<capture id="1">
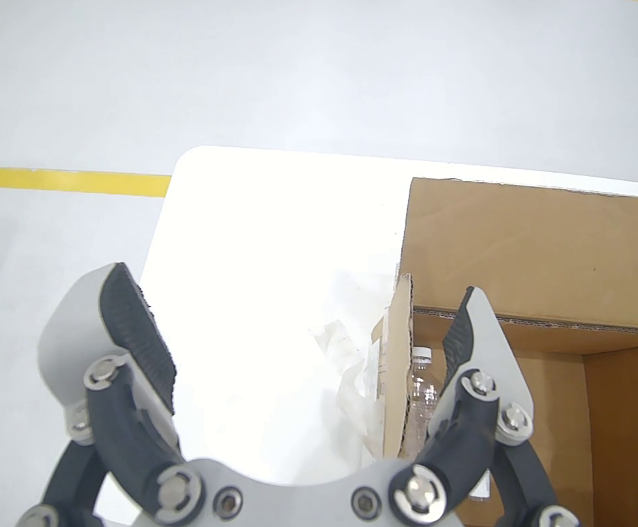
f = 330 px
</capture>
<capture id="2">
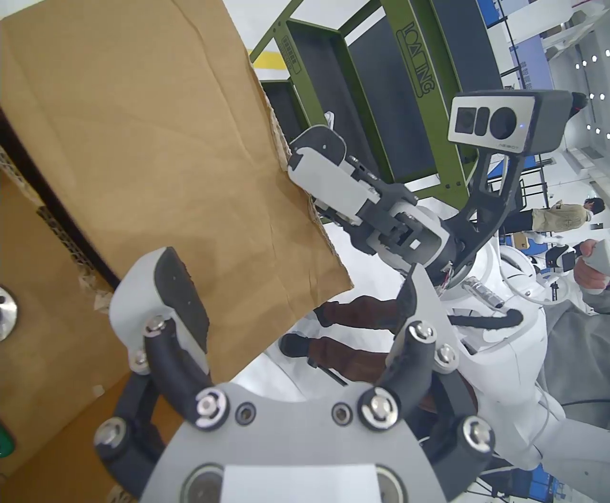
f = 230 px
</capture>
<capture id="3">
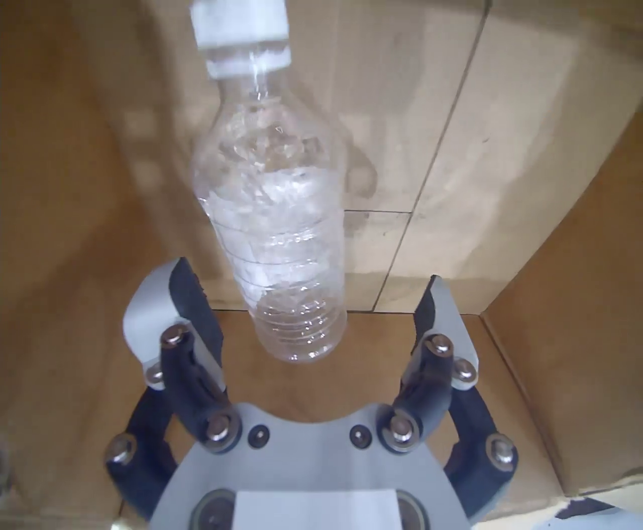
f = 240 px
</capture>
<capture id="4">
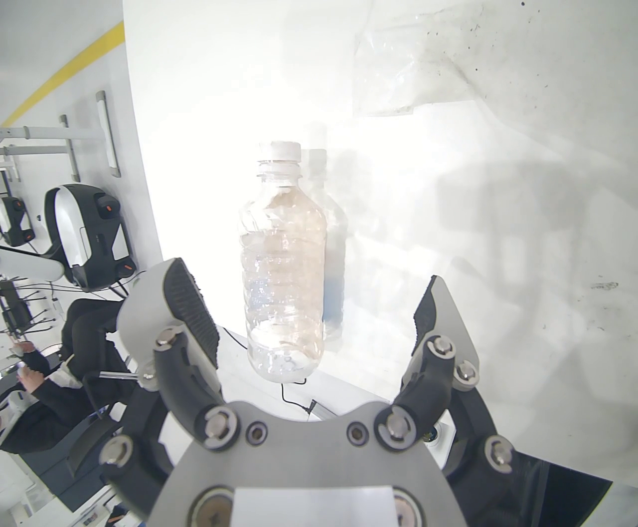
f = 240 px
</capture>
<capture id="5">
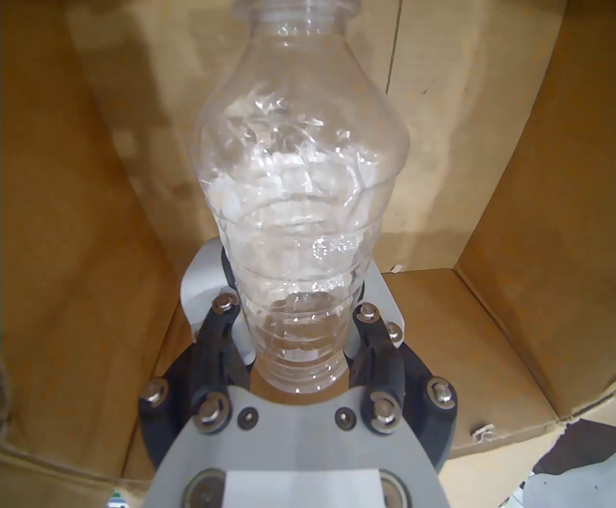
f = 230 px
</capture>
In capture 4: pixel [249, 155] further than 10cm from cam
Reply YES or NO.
YES
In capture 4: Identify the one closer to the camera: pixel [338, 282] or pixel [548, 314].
pixel [548, 314]
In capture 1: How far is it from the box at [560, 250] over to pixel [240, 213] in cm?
42.6cm
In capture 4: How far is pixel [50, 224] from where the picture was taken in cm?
135.3cm
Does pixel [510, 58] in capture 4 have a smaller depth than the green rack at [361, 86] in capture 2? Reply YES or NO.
YES
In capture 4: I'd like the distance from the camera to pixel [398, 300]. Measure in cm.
18.3cm
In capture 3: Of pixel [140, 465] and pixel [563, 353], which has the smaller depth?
pixel [140, 465]
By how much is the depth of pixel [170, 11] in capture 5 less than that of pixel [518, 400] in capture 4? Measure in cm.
5.3cm
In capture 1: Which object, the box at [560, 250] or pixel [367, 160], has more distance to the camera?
pixel [367, 160]
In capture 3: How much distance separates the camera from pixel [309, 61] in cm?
10.4cm
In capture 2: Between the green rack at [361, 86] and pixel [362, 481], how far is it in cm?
114.5cm
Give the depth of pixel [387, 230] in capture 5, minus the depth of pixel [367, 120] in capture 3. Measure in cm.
8.8cm
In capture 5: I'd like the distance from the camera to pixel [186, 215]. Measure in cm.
18.0cm
